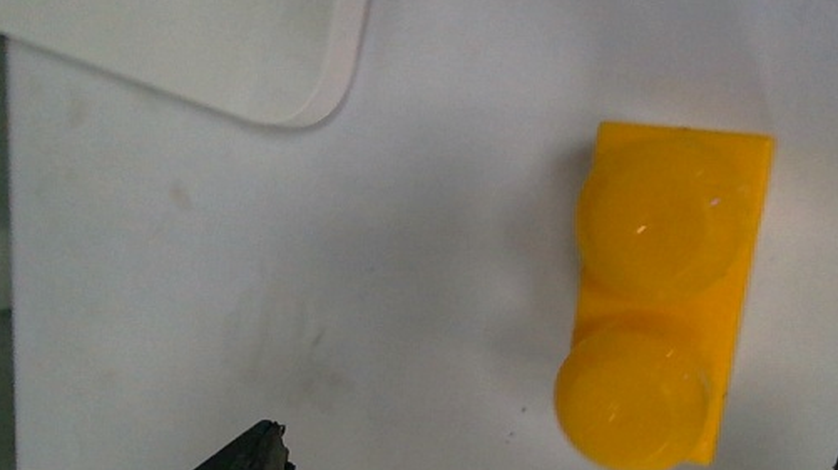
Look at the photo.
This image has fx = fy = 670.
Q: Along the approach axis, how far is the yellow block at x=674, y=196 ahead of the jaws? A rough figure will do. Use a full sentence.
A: The axial distance from the jaws to the yellow block at x=674, y=196 is 0.03m.
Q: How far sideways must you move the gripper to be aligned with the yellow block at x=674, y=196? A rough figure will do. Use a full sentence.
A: The arm's lateral step to align the jaws with the yellow block at x=674, y=196 is 0.02m to the right.
